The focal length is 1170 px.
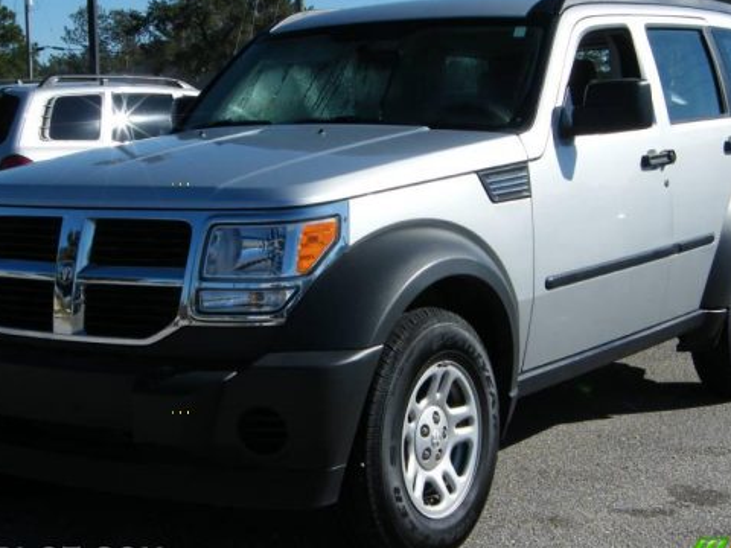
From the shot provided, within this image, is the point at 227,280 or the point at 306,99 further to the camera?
the point at 306,99

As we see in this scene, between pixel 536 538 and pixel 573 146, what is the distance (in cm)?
153

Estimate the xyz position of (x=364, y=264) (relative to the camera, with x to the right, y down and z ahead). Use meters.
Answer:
(0.00, -0.03, 3.60)

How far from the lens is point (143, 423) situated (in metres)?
3.46

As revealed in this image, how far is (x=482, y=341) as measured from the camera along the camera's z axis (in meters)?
4.28

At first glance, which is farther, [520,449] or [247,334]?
[520,449]

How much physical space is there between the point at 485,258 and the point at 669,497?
1298mm

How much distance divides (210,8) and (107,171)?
6116 centimetres

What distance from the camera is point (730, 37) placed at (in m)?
6.25

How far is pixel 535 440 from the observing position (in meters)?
5.37

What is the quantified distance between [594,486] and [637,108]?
151cm

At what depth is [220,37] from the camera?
205 ft

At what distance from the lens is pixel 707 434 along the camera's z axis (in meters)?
5.45

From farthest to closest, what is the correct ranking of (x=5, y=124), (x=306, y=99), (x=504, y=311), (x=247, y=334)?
1. (x=5, y=124)
2. (x=306, y=99)
3. (x=504, y=311)
4. (x=247, y=334)

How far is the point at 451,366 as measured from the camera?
395 centimetres

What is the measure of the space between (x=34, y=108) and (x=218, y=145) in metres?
5.75

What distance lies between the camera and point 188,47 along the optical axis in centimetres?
6380

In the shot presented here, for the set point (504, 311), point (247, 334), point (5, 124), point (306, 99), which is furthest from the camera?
point (5, 124)

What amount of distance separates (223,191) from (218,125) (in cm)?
166

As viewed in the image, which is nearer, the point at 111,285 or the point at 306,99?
the point at 111,285

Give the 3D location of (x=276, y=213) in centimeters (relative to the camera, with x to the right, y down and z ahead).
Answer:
(-27, -18, 352)

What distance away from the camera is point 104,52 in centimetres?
6960

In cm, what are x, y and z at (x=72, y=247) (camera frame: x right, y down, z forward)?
(-93, -8, 372)
